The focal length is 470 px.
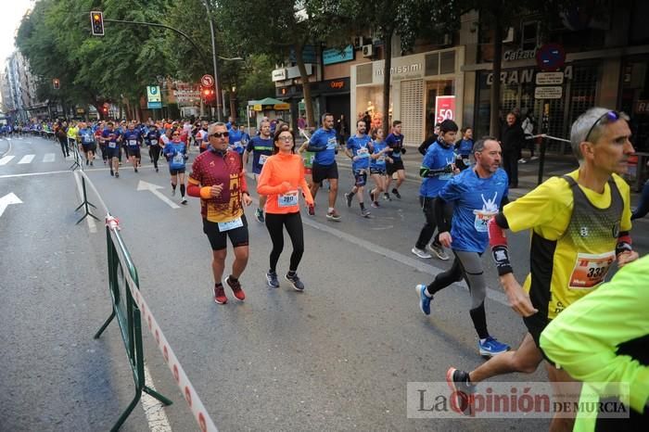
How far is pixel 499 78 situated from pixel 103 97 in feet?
205

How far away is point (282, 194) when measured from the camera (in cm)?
525

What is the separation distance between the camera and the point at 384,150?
959cm

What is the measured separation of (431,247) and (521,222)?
463cm

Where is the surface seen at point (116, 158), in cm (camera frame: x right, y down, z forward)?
(-764, -213, 1725)

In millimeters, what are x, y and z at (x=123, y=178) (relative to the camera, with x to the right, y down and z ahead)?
(-7021, -1313, 16438)

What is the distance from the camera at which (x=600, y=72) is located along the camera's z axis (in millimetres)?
16109

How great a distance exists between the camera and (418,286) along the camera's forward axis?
480cm

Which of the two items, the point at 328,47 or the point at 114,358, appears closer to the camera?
the point at 114,358

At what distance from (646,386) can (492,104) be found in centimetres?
1372

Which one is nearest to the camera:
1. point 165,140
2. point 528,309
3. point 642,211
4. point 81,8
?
point 528,309

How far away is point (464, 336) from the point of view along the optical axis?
4266 millimetres

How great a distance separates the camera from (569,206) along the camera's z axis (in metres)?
2.23

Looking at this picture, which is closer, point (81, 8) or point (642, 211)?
point (642, 211)

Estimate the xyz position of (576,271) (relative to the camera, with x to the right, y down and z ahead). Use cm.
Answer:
(123, 27, 229)

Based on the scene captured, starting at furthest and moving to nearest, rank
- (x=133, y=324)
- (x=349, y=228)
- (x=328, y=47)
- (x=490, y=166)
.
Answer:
(x=328, y=47) > (x=349, y=228) > (x=490, y=166) > (x=133, y=324)

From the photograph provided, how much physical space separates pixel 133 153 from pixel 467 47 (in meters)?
14.8

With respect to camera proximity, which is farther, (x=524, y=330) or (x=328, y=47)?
(x=328, y=47)

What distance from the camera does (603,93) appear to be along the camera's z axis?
15961mm

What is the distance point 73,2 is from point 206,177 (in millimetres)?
45565

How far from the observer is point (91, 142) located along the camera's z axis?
2227cm

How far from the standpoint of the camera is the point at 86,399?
344cm

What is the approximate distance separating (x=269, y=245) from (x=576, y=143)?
5711 mm
